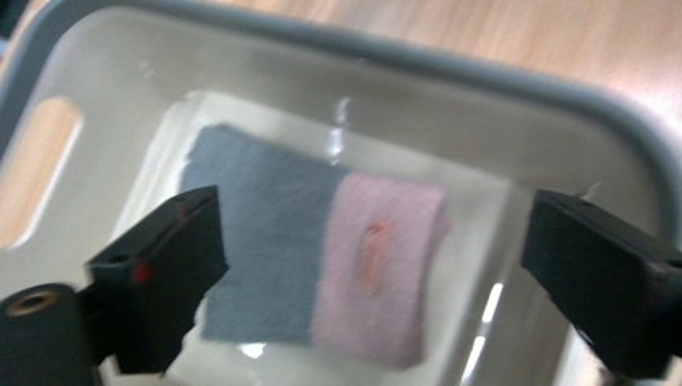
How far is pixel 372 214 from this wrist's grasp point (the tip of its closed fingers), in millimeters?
43

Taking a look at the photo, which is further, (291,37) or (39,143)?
(39,143)

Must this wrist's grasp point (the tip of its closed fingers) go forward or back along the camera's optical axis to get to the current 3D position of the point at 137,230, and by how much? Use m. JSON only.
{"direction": "back", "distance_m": 0.041}

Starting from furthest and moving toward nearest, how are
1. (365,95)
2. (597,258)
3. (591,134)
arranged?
1. (365,95)
2. (591,134)
3. (597,258)

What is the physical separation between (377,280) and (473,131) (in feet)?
0.25

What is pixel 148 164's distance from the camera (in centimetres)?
23.6

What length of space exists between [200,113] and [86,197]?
0.09 metres

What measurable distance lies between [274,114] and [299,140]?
0.084 feet

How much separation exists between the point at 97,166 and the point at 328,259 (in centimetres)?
15.5

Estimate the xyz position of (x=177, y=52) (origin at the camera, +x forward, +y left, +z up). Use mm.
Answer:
(191, 90, 78)

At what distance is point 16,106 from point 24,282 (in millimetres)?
95

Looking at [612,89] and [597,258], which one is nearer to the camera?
[597,258]

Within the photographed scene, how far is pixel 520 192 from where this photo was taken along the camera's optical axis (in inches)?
7.17

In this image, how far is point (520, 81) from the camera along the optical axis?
0.11m

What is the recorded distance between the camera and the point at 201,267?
8.4cm

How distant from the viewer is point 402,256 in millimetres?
149

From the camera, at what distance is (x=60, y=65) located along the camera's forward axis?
176 millimetres

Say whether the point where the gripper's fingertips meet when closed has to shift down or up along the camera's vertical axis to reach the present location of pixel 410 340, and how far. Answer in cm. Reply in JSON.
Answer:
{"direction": "down", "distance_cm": 5.5}

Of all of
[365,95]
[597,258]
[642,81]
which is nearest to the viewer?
[597,258]

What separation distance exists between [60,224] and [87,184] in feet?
0.09

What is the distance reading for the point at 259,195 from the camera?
0.631ft

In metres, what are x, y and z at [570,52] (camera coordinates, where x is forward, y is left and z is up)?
(0.189, -0.125, 0.077)

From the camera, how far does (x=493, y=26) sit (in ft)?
0.66

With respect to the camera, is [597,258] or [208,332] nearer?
[597,258]

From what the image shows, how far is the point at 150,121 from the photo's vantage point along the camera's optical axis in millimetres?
232

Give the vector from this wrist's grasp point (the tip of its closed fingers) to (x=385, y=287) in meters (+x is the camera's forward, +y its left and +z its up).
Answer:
(0.037, -0.009, -0.033)

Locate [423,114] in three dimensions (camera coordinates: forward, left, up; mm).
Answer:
(153, -36, 34)
